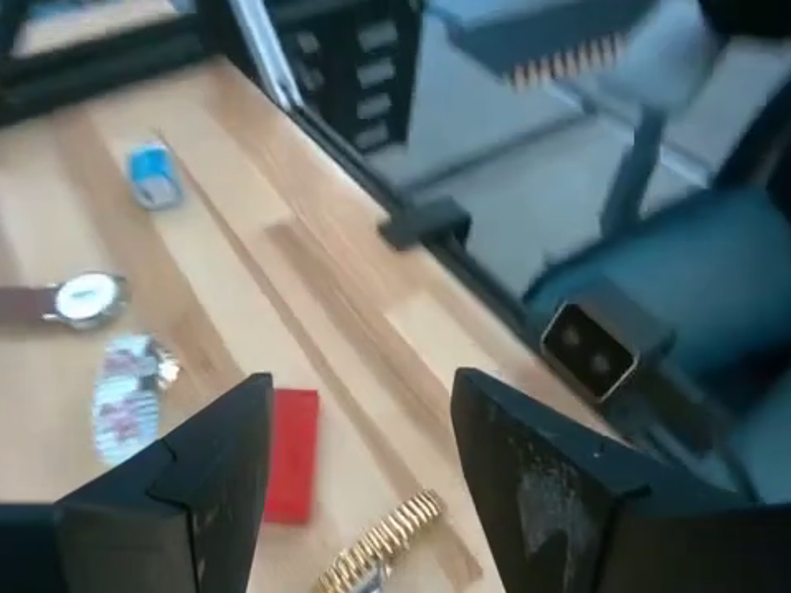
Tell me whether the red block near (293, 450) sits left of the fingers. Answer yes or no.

Yes.

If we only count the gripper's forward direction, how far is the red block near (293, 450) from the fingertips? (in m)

Approx. 0.113 metres.

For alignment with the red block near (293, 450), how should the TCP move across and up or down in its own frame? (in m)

0.023 metres to the left / 0.093 metres down.

